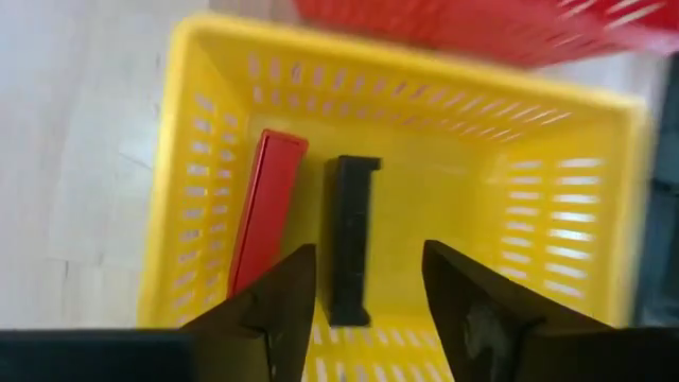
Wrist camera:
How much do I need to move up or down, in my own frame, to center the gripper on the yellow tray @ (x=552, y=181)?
Up by 1.2 centimeters.
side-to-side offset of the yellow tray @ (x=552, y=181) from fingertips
Right by 7.7 centimeters.
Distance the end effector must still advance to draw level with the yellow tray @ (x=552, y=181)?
Around 3.8 centimeters.
